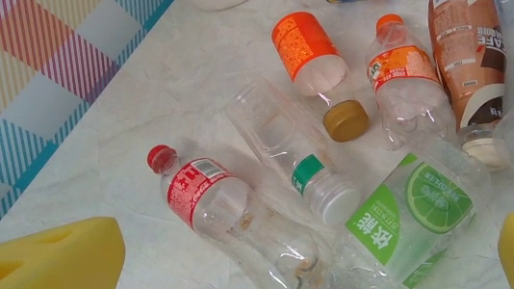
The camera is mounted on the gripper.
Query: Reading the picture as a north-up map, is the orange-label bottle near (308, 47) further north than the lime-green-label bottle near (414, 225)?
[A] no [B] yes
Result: B
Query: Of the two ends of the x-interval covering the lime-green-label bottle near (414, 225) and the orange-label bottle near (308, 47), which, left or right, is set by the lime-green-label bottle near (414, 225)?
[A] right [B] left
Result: A
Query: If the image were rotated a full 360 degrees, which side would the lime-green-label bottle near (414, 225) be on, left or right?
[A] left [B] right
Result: B
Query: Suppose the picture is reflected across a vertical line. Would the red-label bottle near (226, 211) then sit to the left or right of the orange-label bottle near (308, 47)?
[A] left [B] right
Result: B
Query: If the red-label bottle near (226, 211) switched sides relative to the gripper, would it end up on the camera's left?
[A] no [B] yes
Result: A
